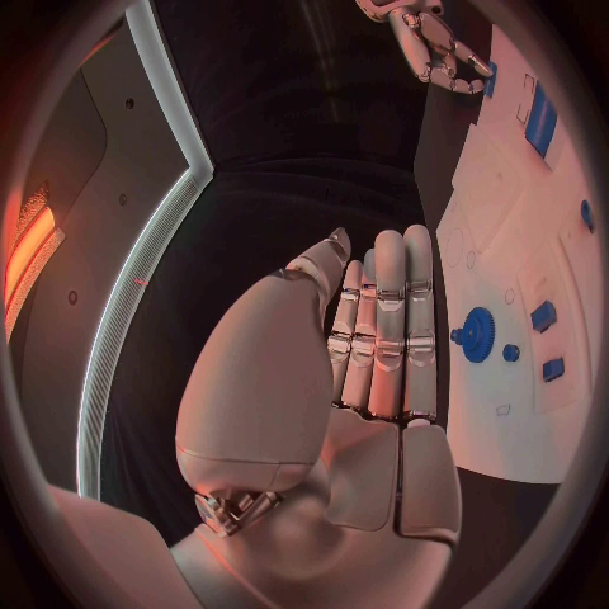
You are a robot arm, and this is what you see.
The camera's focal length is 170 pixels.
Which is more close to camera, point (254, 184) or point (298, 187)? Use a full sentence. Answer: Depth-wise, of point (254, 184) and point (298, 187), the nearer is point (298, 187).
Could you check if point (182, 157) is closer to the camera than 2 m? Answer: Yep.
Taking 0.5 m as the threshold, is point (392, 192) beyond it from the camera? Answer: Yep.
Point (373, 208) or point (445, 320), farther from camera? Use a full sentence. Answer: Of point (373, 208) and point (445, 320), the one with the larger depth is point (373, 208).
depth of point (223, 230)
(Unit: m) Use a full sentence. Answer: The distance from the camera to point (223, 230) is 0.881 m.
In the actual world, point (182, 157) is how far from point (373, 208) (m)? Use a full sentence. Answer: Measured point to point, point (182, 157) and point (373, 208) are 1.664 m apart.
